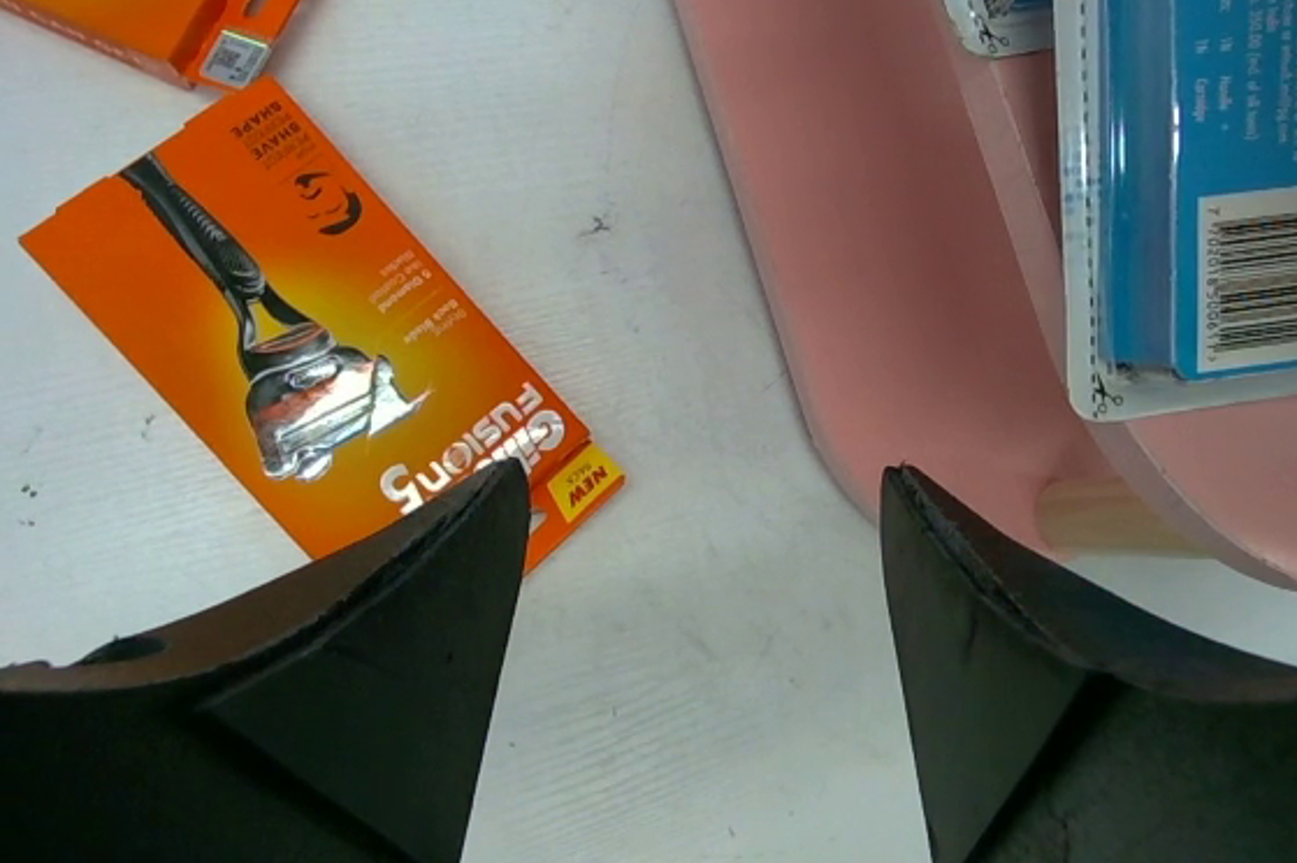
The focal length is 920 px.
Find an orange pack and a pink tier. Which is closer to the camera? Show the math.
Orange pack: at (240, 260), depth ~ 31.5 cm
Pink tier: at (889, 154), depth ~ 38.4 cm
Comparison: 31.5 < 38.4
Closer: orange pack
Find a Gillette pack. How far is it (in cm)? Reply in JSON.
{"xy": [1270, 56], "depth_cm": 17.5}
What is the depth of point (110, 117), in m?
0.331
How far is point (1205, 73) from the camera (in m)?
0.174
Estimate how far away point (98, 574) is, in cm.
31.0
